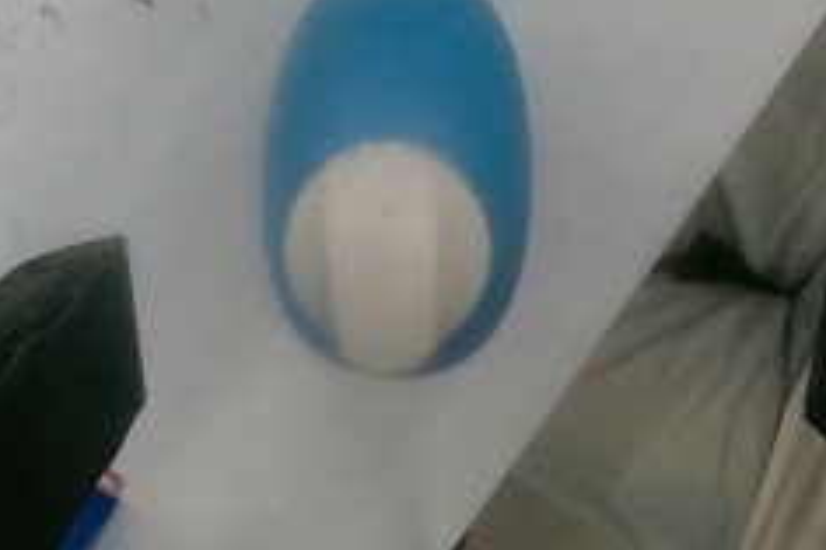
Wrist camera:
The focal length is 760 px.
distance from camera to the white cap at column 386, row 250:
4 in
